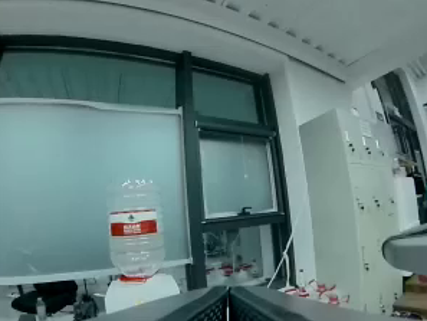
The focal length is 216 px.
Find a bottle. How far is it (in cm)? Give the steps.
Pixel: (132, 239)
Endpoints: (110, 231), (162, 229)
Apparent size = √((162 - 110)² + (231 - 229)²) = 52 px
Real size ≈ 20.6 cm
Distance from the camera = focal length · real size / apparent size = 216 · 20.6 / 52 = 85.6 cm
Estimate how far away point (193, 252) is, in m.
1.464
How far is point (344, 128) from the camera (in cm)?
143.9
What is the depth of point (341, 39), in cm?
189.9
